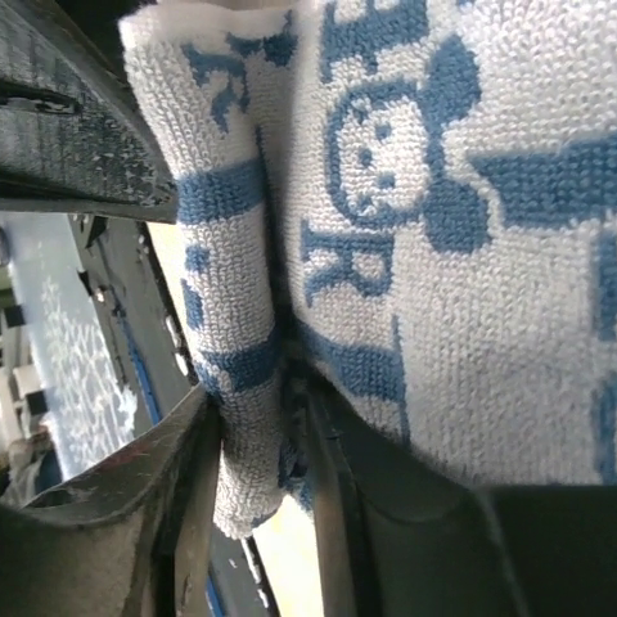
How much left-right adjustment before the fingers are lined up with the towel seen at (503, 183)?
Options: left by 34 millimetres | right by 34 millimetres
=> right by 34 millimetres
